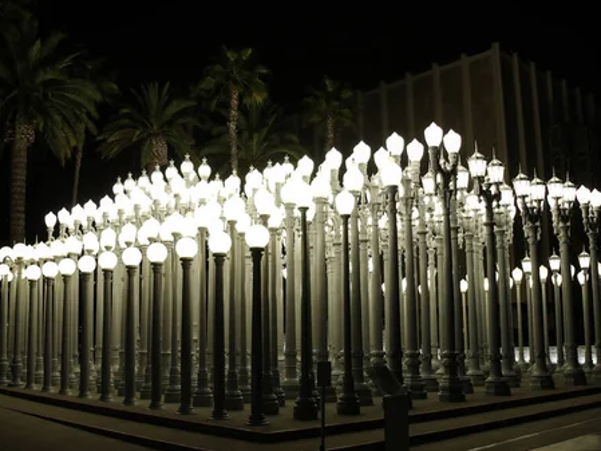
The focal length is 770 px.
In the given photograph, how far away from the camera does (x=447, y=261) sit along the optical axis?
1590 centimetres

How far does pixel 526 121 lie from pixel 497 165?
1356 inches

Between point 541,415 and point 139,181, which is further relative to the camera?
point 139,181

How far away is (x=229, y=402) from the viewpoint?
14.8 m

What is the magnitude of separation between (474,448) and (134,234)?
905 cm

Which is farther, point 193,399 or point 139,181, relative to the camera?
point 139,181

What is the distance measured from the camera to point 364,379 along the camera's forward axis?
17.3 meters

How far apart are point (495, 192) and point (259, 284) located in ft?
26.4

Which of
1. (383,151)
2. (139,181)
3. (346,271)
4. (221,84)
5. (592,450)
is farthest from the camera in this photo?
(221,84)

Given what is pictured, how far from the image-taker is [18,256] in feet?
73.4

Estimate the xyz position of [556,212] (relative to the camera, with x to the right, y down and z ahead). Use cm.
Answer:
(700, -37, 2098)

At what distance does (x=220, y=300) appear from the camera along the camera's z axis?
42.8 ft

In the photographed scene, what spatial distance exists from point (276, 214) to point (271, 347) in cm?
264

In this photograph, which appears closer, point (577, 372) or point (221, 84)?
point (577, 372)

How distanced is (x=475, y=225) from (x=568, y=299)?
3.13 m

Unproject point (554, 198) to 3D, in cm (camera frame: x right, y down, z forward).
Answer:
(697, -74, 2100)

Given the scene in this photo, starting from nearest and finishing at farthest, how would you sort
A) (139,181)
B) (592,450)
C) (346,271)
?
(592,450) → (346,271) → (139,181)

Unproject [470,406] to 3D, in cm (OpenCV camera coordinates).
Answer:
(330, 351, 1496)

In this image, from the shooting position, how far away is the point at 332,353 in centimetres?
1857

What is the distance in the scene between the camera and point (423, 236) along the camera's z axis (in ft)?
61.1

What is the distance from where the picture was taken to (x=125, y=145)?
144 feet

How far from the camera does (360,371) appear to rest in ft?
50.7

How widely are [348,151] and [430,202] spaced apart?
38.5 m
